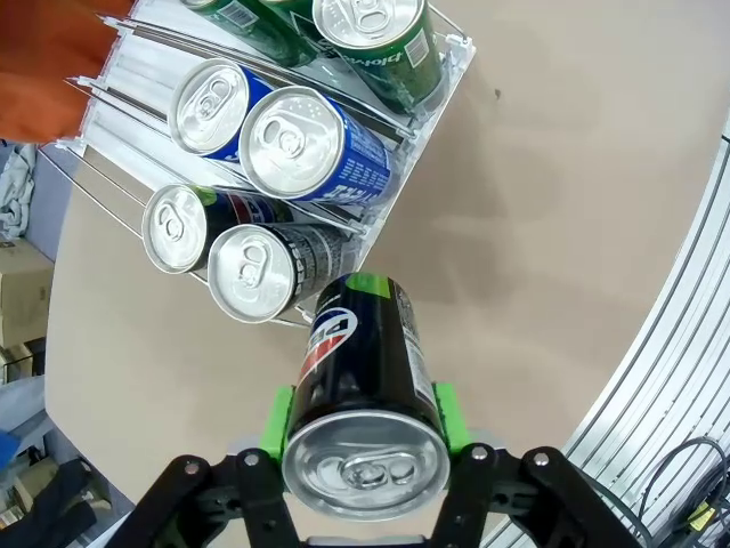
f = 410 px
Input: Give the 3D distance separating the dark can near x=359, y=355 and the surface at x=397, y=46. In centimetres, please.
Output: 13.4 cm
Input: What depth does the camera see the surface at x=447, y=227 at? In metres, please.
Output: 0.304 m
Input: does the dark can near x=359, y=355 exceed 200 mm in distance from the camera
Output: nope
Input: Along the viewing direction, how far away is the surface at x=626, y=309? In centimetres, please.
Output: 27.6 cm
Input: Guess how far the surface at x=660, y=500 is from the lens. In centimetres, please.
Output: 40.2 cm
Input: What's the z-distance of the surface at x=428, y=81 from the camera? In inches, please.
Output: 9.0 in
